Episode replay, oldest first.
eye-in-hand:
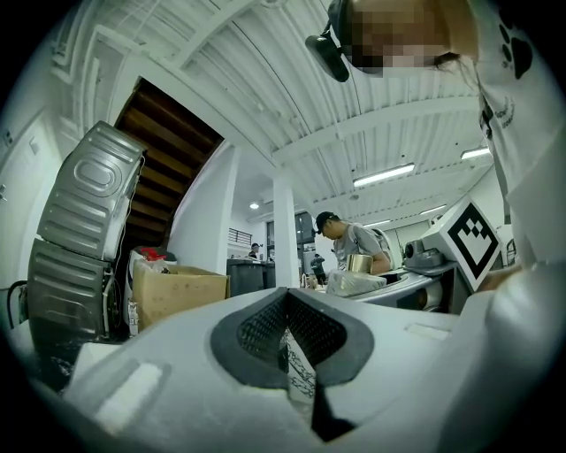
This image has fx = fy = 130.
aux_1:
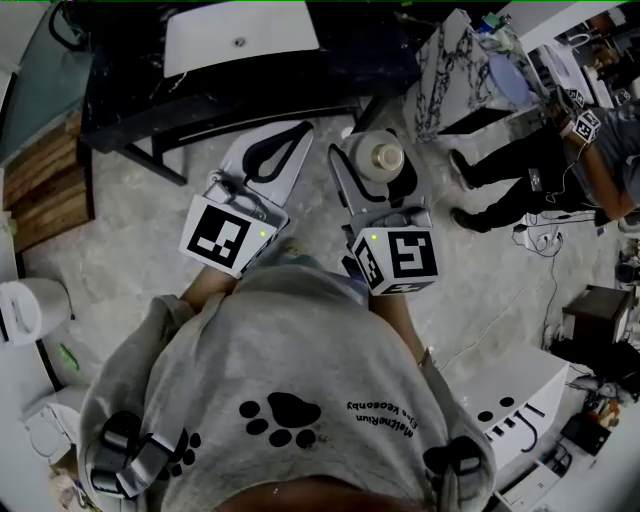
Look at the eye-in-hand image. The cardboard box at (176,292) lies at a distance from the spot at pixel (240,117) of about 1.78 m.
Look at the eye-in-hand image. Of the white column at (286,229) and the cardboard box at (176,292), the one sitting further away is the white column.
